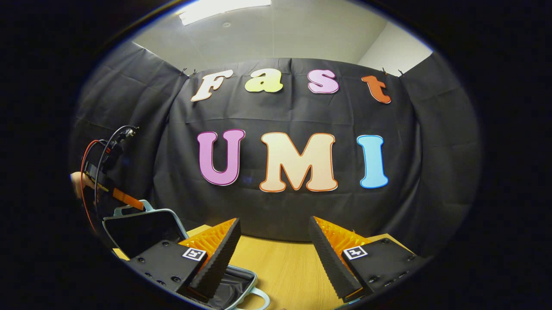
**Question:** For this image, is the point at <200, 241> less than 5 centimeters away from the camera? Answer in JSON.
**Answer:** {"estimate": false}

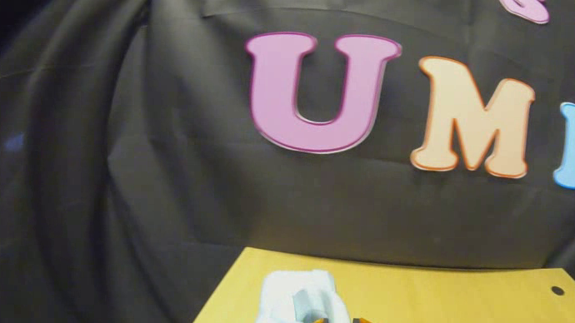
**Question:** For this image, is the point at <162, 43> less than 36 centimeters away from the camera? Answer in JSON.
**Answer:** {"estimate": false}

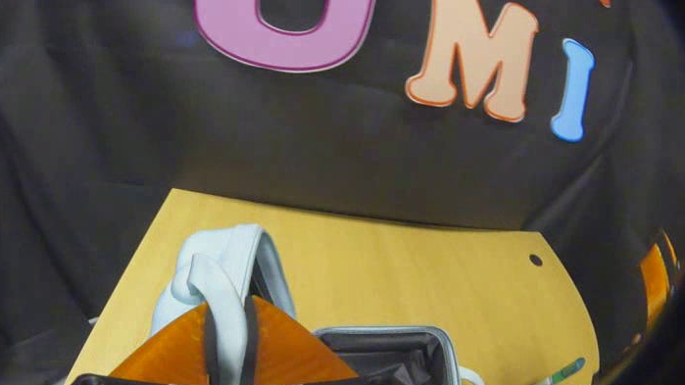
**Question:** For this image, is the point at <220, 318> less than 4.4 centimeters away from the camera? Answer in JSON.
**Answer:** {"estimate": false}

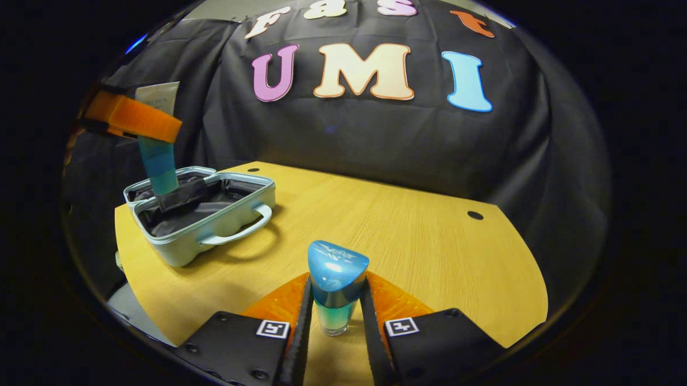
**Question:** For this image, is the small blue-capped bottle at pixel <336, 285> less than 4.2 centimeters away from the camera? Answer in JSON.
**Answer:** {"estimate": false}

